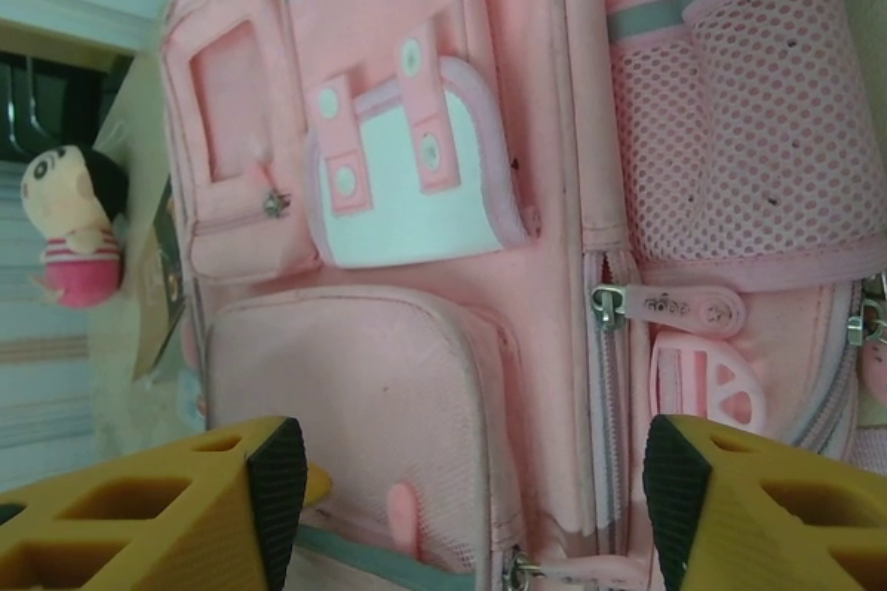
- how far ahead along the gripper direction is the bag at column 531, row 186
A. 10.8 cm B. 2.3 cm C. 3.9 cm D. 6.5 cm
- A
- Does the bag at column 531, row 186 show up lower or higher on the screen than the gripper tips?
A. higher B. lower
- A
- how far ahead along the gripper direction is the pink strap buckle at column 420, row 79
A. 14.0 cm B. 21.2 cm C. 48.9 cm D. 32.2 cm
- A
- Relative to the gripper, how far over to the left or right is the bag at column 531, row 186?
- 1.8 cm to the right
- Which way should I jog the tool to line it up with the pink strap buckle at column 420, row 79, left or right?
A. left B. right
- A
